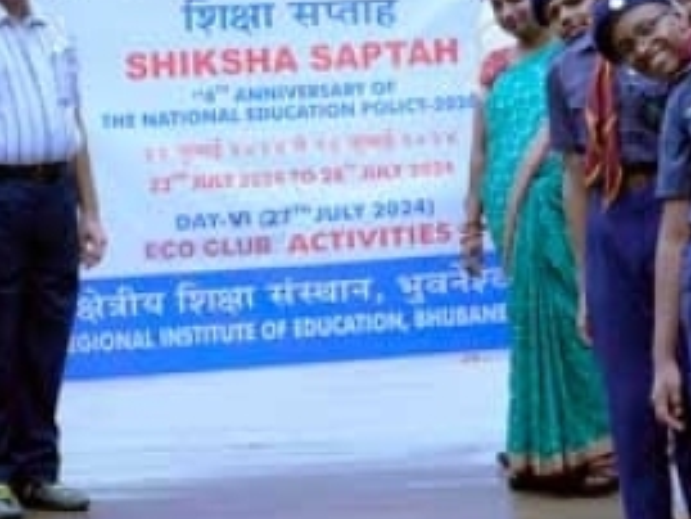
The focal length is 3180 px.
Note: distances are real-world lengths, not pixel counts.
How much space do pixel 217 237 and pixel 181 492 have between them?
2582 millimetres

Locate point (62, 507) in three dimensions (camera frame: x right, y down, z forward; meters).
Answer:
(-0.89, 0.78, 10.02)

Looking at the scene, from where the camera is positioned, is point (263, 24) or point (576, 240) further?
point (263, 24)

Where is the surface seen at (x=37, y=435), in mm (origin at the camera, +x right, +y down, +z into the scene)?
(-978, 558, 10044)

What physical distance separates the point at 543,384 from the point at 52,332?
1.57 metres

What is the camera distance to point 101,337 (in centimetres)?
1269

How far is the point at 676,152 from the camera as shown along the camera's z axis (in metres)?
7.59

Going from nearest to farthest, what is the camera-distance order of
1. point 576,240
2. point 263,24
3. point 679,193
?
1. point 679,193
2. point 576,240
3. point 263,24

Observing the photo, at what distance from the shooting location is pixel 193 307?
506 inches

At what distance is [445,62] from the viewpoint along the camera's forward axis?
1283 centimetres

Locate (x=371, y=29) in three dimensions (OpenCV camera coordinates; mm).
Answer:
(102, -921, 12776)

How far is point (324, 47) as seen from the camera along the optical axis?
12.7 metres

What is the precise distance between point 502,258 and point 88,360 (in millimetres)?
2589

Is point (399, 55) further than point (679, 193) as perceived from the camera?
Yes

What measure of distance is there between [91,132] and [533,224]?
111 inches

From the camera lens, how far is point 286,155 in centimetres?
1277

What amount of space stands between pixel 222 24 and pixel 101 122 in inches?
24.3

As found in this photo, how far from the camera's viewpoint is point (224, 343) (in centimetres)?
1294

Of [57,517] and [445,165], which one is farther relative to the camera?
[445,165]

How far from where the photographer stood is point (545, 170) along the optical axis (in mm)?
10209

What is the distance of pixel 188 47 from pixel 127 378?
4.48ft

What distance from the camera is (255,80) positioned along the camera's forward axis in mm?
12681

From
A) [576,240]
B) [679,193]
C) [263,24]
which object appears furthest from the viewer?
[263,24]
